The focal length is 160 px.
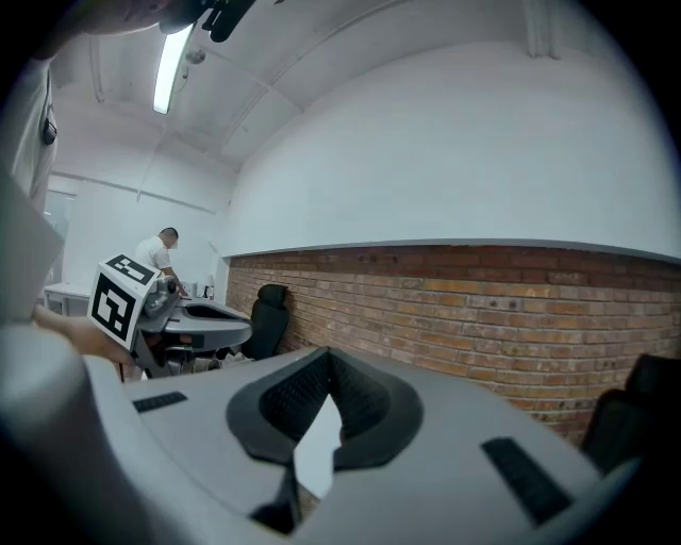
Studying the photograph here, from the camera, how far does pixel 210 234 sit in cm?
192.2

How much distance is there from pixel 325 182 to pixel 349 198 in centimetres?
24.8

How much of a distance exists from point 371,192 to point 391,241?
0.266 metres

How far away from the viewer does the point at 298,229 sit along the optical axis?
997 mm

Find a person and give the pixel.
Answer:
(158, 252)

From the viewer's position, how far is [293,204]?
1.070 meters

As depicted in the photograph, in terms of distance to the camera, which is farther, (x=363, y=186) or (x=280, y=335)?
(x=280, y=335)

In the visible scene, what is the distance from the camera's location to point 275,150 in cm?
145.4

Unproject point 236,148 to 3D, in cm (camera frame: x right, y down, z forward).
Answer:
(-146.0, -176.5, 175.6)

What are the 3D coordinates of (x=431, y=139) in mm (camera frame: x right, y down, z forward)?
(426, -600, 555)

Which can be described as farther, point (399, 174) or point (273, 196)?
point (273, 196)

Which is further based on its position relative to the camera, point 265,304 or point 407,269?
point 265,304

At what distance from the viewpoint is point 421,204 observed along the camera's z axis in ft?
1.870

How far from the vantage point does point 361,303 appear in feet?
2.725

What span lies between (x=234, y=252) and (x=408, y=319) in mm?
1820

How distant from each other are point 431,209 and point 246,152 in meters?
2.639

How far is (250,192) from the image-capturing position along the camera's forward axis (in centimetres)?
163.6

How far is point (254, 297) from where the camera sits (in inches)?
59.05
